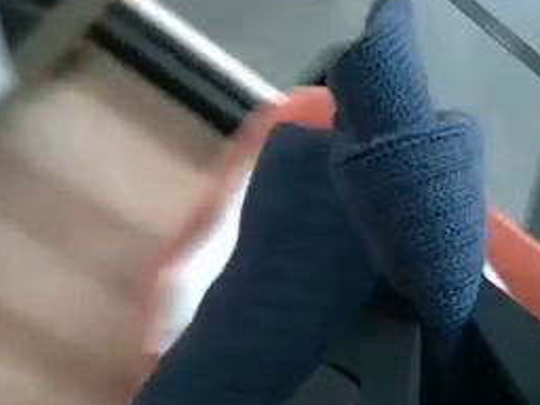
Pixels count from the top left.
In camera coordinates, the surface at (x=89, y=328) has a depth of 11.7 inches.
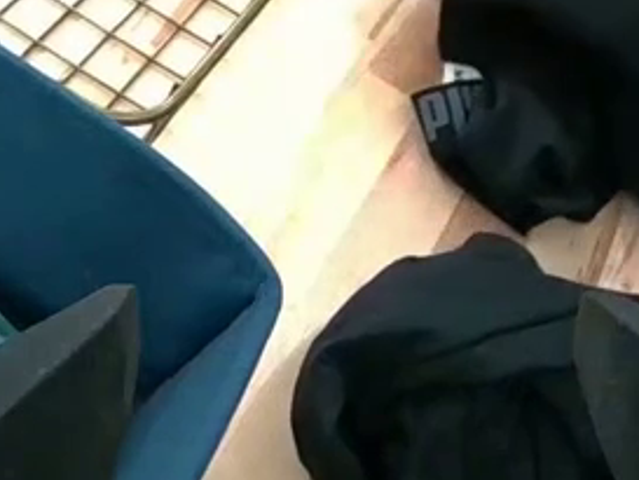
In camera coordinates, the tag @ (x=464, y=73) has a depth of 17.6 inches.
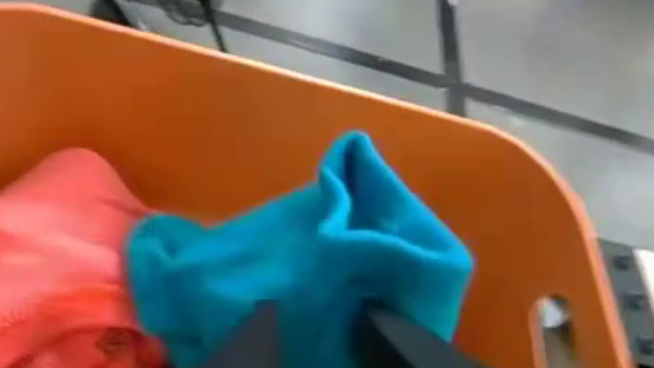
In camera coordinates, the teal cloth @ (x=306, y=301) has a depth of 4.0 inches.
